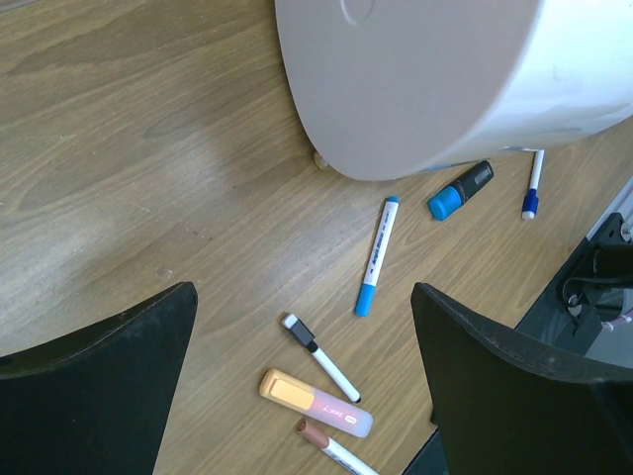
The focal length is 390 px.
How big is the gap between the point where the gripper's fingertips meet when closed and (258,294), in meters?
0.18

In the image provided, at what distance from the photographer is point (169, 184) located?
29.7 cm

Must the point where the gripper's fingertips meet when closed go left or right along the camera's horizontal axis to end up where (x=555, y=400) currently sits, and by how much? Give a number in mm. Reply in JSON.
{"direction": "right", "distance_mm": 44}

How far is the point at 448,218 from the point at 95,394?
40.6 centimetres

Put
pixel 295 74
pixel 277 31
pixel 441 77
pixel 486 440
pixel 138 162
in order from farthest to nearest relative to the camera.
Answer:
pixel 277 31 > pixel 295 74 > pixel 138 162 > pixel 441 77 > pixel 486 440

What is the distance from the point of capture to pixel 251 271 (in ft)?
1.07

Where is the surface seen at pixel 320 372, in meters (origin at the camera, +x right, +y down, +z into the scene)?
(0.002, 0.119, 0.352)

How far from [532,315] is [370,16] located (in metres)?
0.43

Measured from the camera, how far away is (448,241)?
17.04 inches

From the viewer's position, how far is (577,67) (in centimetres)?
17.4

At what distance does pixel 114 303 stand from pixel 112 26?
0.20 meters

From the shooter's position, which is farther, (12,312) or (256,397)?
(256,397)

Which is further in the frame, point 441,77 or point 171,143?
point 171,143

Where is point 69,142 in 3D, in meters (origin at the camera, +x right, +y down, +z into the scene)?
(-0.174, -0.070, 0.268)

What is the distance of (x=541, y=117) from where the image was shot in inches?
7.71

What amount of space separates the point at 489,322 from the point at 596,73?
0.16m

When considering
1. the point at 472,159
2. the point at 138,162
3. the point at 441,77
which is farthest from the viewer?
the point at 138,162

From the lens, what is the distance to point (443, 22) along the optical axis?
0.18m

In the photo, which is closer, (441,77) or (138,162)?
(441,77)

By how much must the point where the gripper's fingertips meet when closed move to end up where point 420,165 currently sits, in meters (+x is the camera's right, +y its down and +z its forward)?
(0.064, -0.062, 0.069)

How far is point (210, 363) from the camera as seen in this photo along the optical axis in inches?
12.07

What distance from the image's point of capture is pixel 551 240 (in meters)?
0.52

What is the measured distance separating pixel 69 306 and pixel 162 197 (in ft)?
0.33

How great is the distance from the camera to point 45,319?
0.26 m

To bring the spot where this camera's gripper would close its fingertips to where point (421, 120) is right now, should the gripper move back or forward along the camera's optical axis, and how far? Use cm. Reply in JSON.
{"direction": "forward", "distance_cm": 5.8}

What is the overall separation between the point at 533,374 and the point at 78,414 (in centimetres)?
8.7

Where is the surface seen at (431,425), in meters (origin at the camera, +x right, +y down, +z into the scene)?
(0.121, 0.196, 0.412)
